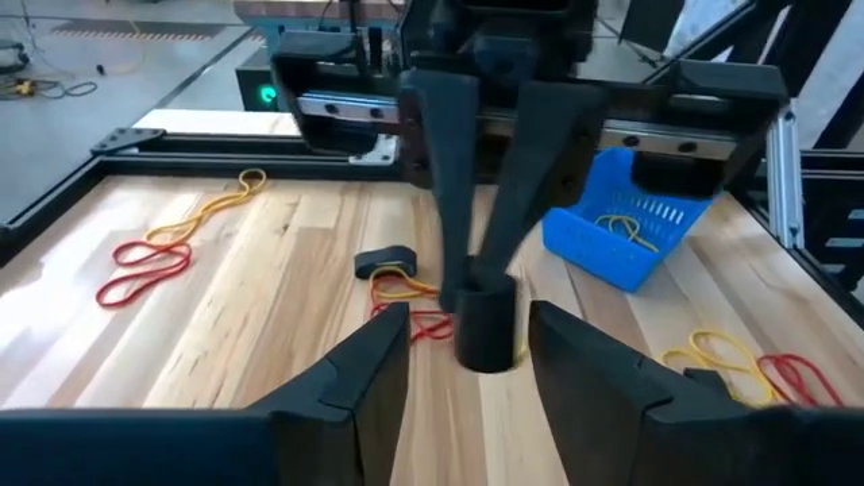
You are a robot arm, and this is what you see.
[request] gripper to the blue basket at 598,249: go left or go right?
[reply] Right.
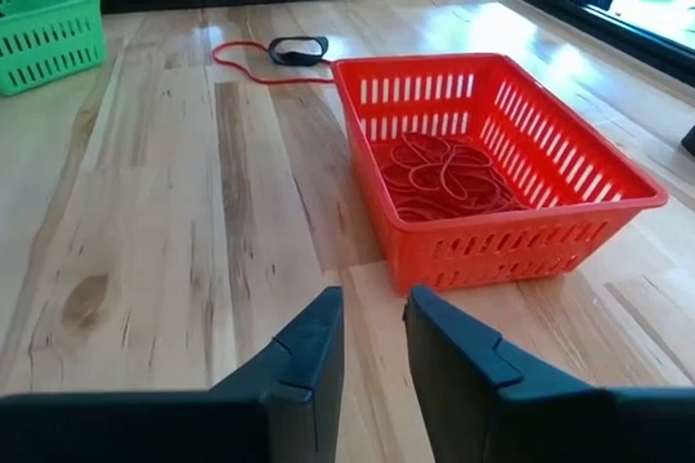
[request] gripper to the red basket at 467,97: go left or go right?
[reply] Right.
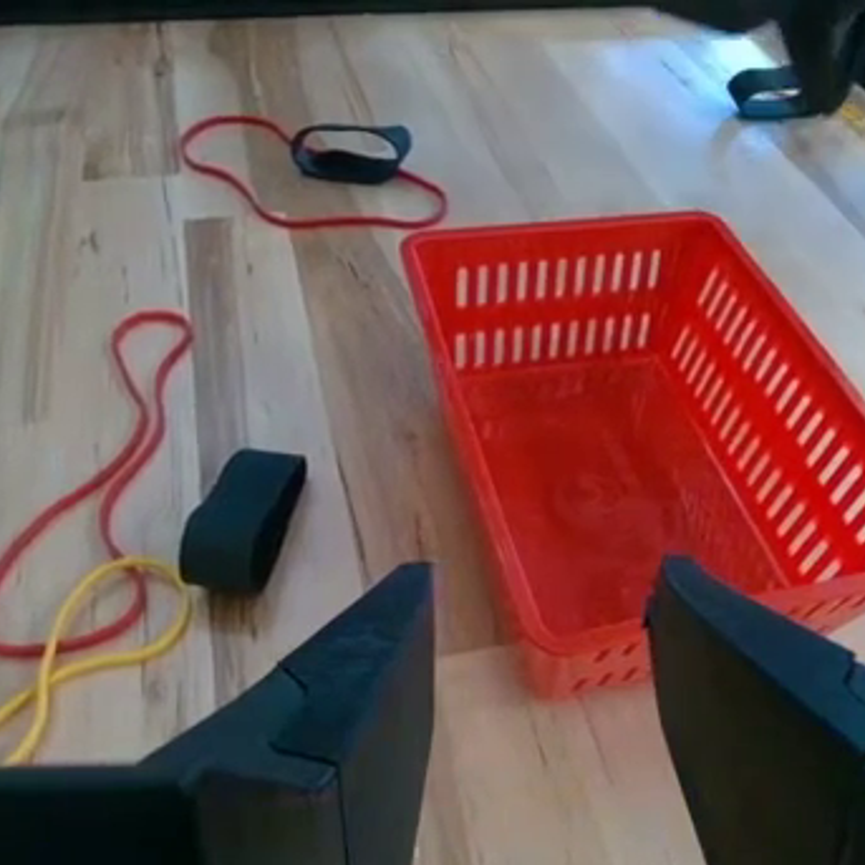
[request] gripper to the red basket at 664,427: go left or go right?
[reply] Right.
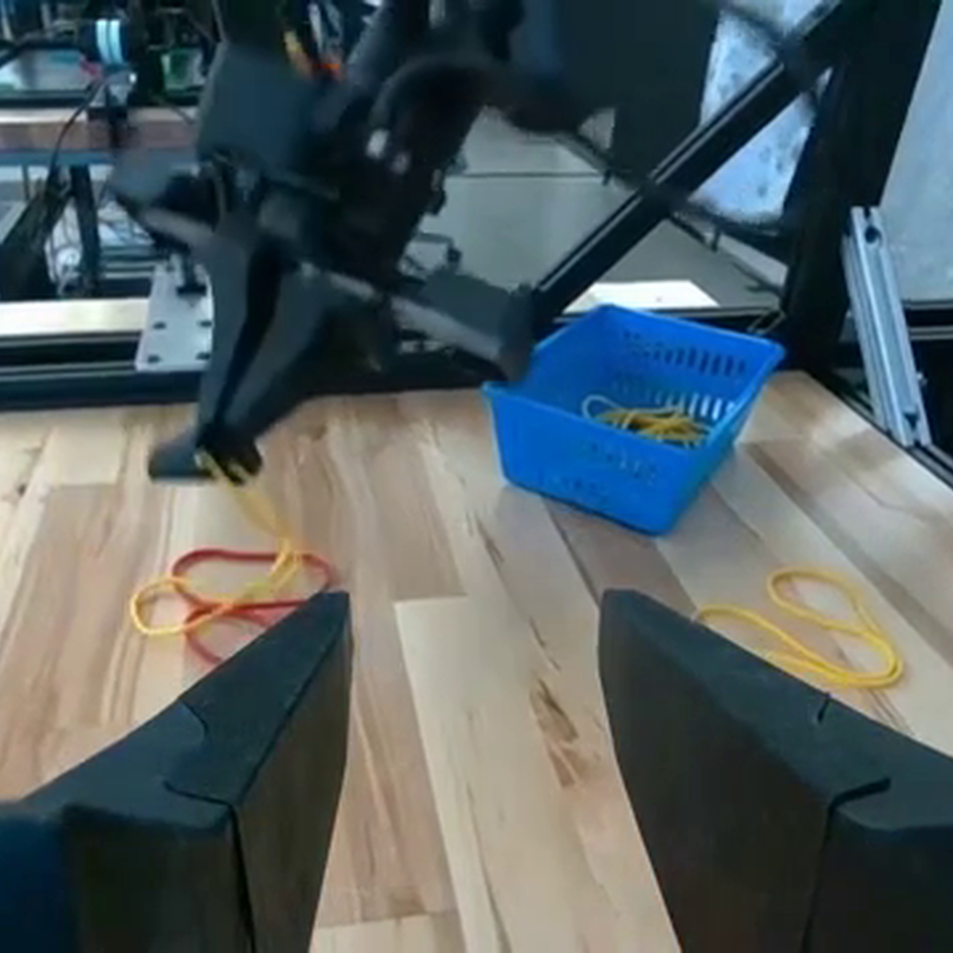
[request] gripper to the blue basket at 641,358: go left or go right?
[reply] Right.
